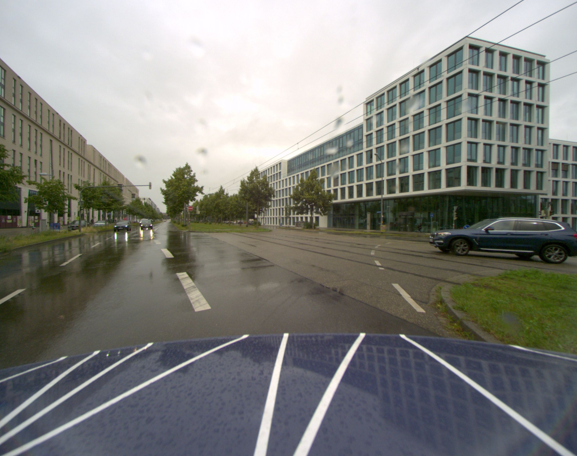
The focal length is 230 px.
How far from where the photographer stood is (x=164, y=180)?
40.5 metres

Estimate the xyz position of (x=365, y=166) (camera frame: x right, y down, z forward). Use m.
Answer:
(16.31, -13.08, 47.93)

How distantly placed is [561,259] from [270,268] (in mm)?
10555

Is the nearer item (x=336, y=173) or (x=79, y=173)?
(x=336, y=173)

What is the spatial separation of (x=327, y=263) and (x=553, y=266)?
8.74 meters

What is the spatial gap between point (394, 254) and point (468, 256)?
278cm

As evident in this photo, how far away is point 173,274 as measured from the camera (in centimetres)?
674

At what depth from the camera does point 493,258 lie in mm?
10381

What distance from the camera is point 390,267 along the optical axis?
24.9ft

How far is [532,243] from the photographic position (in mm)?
8702

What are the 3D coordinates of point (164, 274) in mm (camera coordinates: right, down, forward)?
(-3687, 1364, 6735)

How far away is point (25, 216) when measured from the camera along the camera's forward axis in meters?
38.9

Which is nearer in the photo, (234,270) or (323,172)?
(234,270)

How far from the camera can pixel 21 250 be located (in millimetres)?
11711

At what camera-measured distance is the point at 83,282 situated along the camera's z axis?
5.90 m

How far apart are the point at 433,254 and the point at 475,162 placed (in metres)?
30.2

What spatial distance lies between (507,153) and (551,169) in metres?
18.2

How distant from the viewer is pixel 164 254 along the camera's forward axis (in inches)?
404

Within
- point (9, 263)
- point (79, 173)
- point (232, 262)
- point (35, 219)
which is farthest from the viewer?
point (79, 173)

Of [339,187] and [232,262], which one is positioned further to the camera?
[339,187]

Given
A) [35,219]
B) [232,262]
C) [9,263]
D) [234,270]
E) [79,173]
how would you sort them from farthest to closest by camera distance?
[79,173] → [35,219] → [9,263] → [232,262] → [234,270]

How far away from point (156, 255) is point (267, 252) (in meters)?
4.88

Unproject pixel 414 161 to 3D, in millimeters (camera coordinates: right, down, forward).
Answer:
(21507, -11321, 38569)
